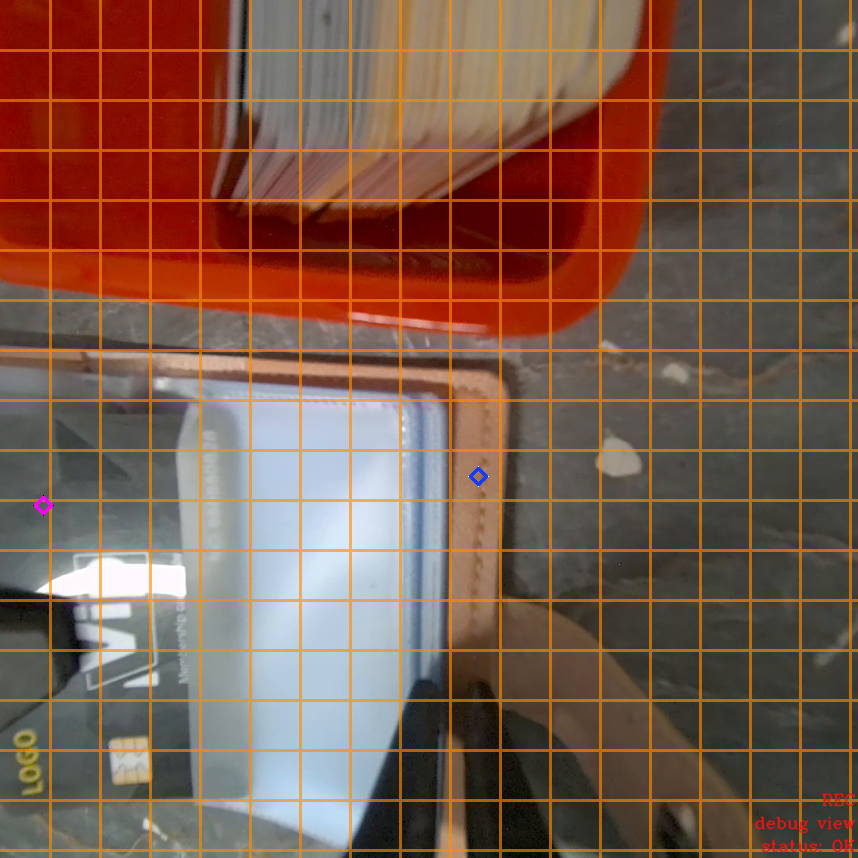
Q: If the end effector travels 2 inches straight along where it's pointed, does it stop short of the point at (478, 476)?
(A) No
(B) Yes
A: A
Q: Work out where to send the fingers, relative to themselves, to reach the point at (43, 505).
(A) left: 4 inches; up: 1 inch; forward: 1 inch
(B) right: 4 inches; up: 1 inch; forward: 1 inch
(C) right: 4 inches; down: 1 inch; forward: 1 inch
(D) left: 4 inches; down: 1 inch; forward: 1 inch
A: A
